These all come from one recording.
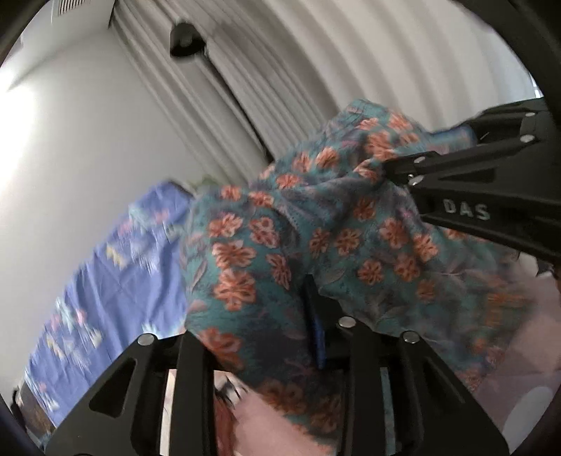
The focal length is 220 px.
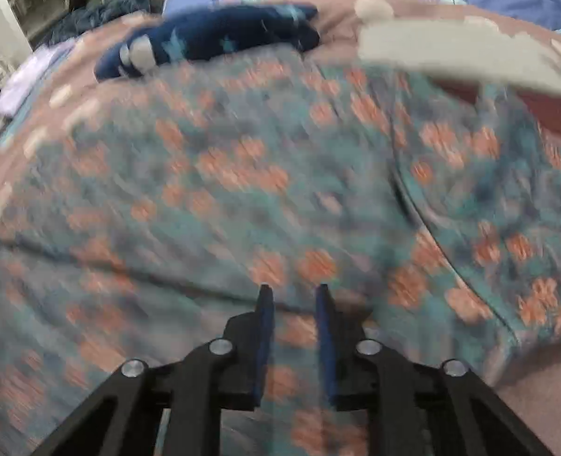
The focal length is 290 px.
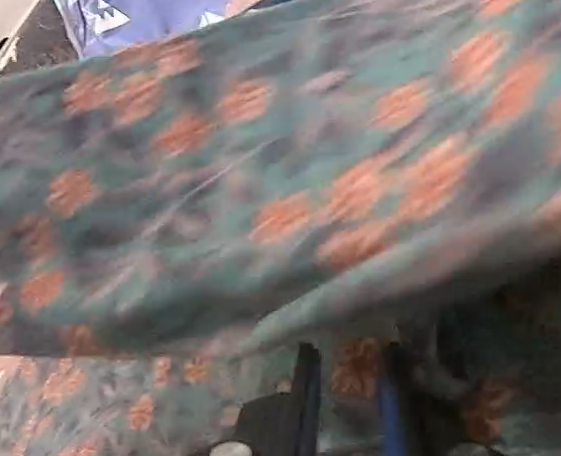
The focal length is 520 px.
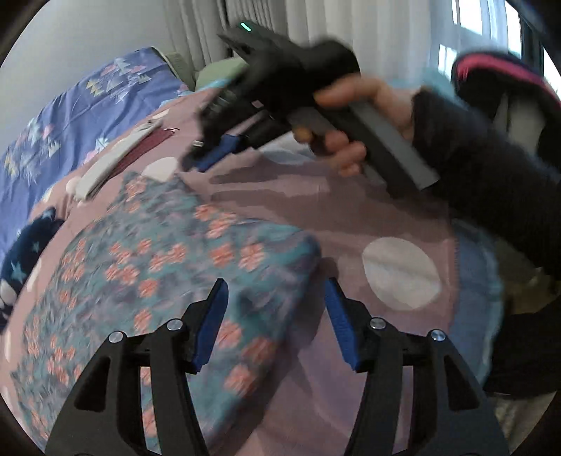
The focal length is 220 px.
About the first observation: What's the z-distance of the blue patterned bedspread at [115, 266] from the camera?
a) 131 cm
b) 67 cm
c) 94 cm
b
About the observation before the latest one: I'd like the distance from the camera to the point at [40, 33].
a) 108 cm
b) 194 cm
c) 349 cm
a
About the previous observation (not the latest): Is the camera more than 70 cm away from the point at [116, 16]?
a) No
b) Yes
b
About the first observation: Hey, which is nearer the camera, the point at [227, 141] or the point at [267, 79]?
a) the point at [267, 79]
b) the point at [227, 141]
a
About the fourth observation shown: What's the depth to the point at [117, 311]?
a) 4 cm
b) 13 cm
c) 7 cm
b
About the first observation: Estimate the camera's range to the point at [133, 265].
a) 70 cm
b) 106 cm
a
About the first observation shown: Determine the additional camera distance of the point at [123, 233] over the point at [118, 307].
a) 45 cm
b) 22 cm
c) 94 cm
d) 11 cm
d
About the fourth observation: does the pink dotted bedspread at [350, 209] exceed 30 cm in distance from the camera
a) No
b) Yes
a
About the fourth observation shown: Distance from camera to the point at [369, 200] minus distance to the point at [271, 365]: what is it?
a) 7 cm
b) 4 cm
a
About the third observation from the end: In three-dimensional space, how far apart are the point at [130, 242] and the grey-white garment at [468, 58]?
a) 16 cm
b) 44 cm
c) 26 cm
c
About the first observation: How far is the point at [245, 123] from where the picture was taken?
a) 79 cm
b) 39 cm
a
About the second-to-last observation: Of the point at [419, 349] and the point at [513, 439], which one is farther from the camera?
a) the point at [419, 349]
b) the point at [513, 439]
a
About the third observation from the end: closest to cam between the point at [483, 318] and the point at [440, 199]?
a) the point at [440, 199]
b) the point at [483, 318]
b
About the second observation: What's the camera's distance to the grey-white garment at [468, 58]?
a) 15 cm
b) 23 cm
a
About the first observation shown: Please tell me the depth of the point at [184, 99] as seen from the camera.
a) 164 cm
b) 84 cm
b
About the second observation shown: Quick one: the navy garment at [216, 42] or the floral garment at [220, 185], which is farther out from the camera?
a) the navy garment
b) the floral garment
a
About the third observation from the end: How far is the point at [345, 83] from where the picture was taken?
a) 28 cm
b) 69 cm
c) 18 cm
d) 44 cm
c
